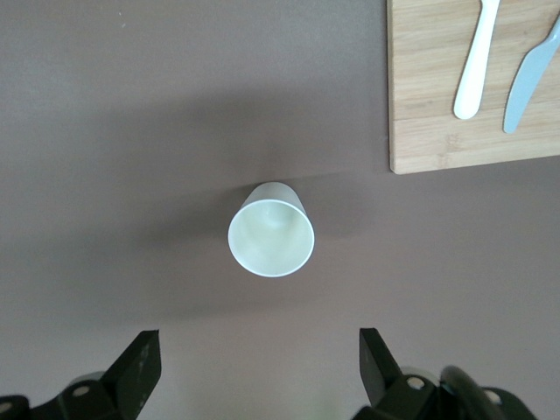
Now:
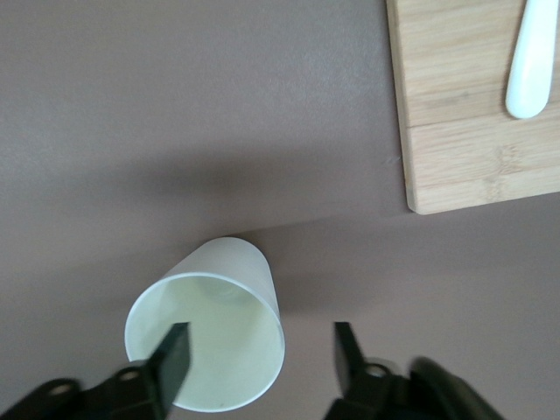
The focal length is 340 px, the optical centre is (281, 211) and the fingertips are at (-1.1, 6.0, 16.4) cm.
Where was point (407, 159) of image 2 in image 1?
[391, 139]
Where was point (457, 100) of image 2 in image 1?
[424, 104]
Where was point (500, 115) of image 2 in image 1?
[450, 116]
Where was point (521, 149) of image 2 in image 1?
[461, 137]
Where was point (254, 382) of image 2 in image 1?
[296, 260]
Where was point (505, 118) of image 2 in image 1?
[453, 117]
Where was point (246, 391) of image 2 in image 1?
[290, 266]
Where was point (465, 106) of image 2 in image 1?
[430, 109]
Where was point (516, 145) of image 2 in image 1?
[459, 134]
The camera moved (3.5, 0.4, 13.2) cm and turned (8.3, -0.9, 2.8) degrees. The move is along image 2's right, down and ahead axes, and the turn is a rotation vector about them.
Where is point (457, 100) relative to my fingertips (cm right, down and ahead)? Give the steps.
In image 1: (424, 104)
Lens distortion: small
With the camera's turn undone = (424, 104) rotated by (-8.3, 0.9, -2.8) degrees = (421, 149)
Disparity in y = 149 − 100 = 49 px
Pixels from centre = 149 − 211 = -62 px
Depth = (focal length × move down − pixels from centre × move ahead) ÷ disparity = (340 × 0.4 − (-62) × 13.2) ÷ 49 = (136 − (-818.4)) ÷ 49 = 954.4 ÷ 49 = 19.5 cm
Right of the camera ≈ 10.2 cm
Down from the camera ≈ -6.5 cm
From the fingertips = (right, down, depth) − fingertips = (10.2, -6.5, 19.5) − (-1.1, 6.0, 16.4) = (11.3, -12.5, 3.1) cm
Between the fingers? no
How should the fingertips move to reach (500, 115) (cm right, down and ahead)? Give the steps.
In image 1: (450, 116)
Lens distortion: small
With the camera's turn undone = (450, 116) rotated by (-8.3, 0.9, -2.8) degrees = (448, 159)
Disparity in x = 448 − 500 = -52 px
Pixels from centre = 448 − 281 = 167 px
Depth = (focal length × move right − pixels from centre × move ahead) ÷ disparity = (340 × 3.5 − 167 × 13.2) ÷ (-52) = (1190 − 2204.4) ÷ (-52) = -1014.4 ÷ (-52) = 19.5 cm
Right of the camera = (x − centre x) × depth ÷ focal length = (500 − 281) × 19.5 ÷ 340 = 12.6 cm
Down from the camera = (y − centre y) × depth ÷ focal length = (115 − 211) × 19.5 ÷ 340 = -5.5 cm
From the fingertips = (right, down, depth) − fingertips = (12.6, -5.5, 19.5) − (-1.1, 6.0, 16.4) = (13.7, -11.5, 3.1) cm
Between the fingers? no
